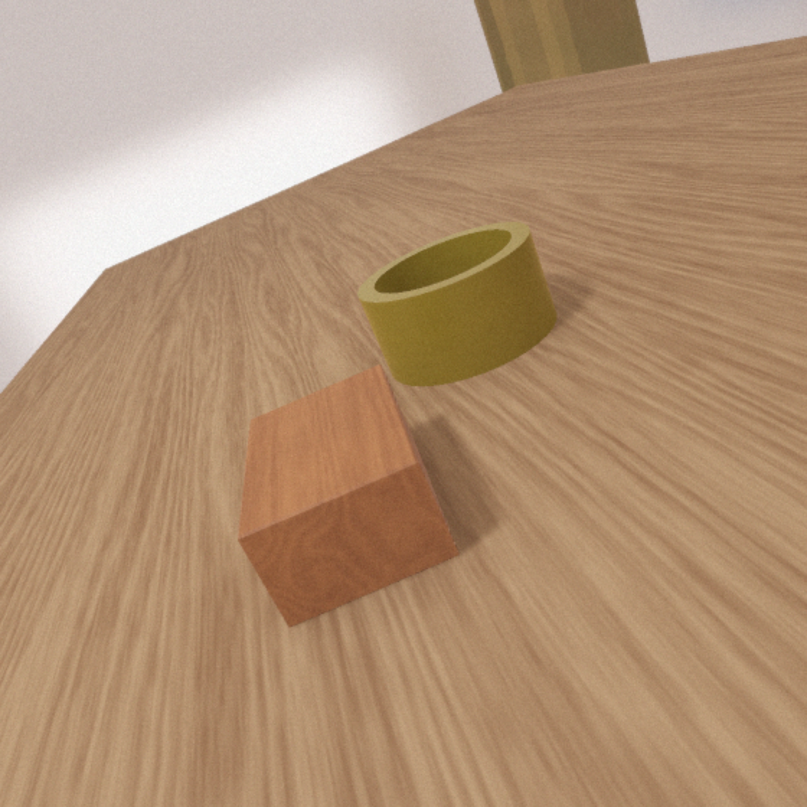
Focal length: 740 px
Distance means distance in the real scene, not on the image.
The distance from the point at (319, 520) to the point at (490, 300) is 0.161 meters.
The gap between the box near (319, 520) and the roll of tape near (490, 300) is 0.049 meters.
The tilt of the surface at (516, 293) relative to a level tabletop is 90 deg.
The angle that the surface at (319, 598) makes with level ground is 90 deg.
